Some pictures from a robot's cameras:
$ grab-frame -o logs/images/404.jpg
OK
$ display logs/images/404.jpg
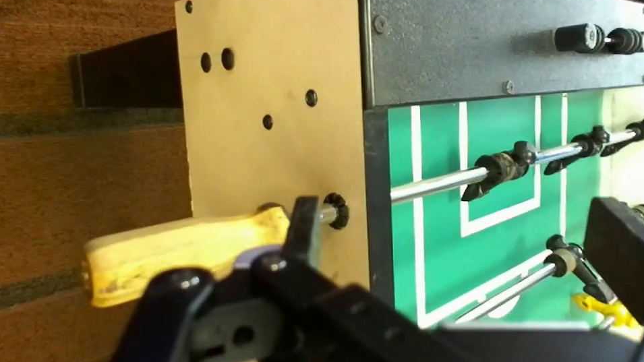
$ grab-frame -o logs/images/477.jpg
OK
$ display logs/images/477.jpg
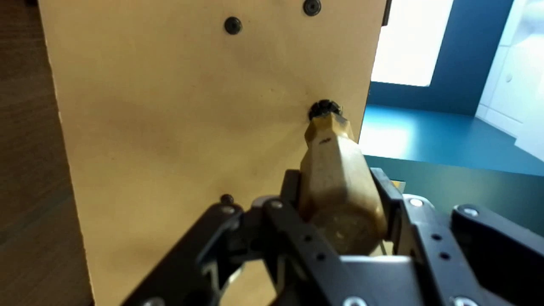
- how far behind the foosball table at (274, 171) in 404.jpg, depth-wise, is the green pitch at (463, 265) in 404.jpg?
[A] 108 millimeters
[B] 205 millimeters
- B
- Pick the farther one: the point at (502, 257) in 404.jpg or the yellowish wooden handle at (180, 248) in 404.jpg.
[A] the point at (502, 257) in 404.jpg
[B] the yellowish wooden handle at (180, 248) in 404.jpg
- A
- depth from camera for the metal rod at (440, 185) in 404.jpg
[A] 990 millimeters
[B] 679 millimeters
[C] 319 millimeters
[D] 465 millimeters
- D
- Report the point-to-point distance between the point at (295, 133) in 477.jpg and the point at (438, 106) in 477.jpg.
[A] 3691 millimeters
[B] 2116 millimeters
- A
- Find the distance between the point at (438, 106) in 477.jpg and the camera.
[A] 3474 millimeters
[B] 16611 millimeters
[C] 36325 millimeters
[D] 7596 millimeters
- A
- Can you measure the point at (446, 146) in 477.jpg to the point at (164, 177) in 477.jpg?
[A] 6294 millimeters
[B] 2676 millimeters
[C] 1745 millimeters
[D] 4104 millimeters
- B
